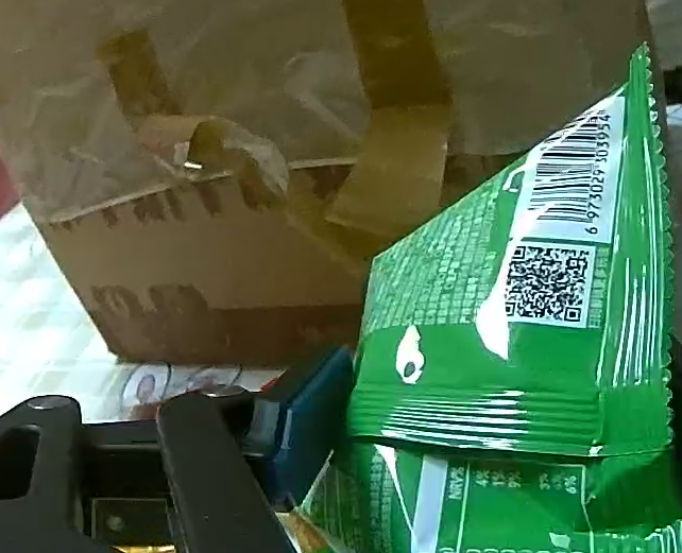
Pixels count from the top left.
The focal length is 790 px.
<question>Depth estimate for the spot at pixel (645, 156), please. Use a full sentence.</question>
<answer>As far as I can tell, the spot at pixel (645, 156) is 11.1 centimeters from the camera.</answer>
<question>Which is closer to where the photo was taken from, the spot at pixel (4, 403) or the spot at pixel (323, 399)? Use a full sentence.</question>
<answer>Weighing the spot at pixel (4, 403) against the spot at pixel (323, 399) for camera distance, the nearer is the spot at pixel (323, 399).</answer>
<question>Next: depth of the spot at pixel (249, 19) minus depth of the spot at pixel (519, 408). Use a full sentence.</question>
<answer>From the camera, the spot at pixel (249, 19) is more distant than the spot at pixel (519, 408) by 16.2 centimeters.</answer>
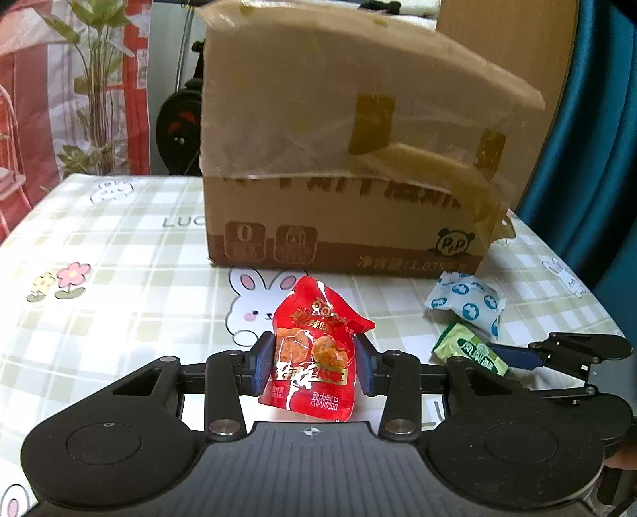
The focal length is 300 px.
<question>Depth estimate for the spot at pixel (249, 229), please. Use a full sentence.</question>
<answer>As far as I can tell, the spot at pixel (249, 229) is 25.5 centimeters from the camera.</answer>
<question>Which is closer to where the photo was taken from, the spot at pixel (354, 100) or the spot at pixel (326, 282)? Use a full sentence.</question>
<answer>Weighing the spot at pixel (354, 100) against the spot at pixel (326, 282) for camera distance, the nearer is the spot at pixel (354, 100).</answer>
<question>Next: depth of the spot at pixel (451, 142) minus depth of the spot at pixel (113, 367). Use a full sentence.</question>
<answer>From the camera, the spot at pixel (451, 142) is more distant than the spot at pixel (113, 367) by 3.4 centimeters.</answer>
